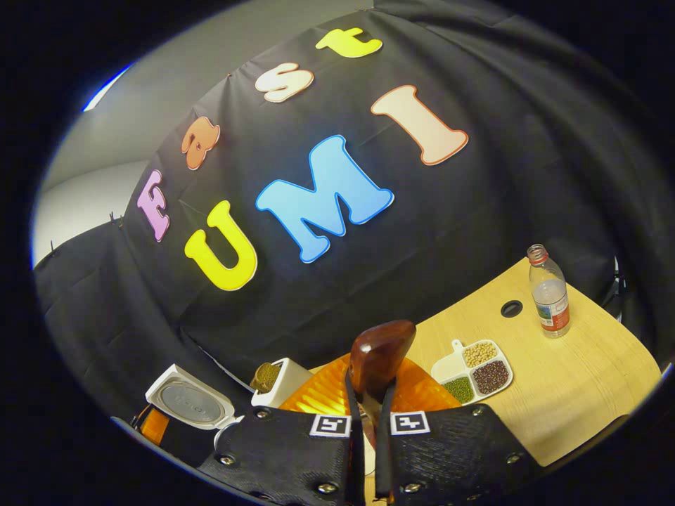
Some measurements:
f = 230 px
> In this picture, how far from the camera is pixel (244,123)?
approx. 0.62 m
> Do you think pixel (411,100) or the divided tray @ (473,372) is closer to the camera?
the divided tray @ (473,372)
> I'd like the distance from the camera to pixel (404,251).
approx. 0.61 m
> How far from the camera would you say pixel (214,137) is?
approx. 0.66 m
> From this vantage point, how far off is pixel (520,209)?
approx. 0.47 m
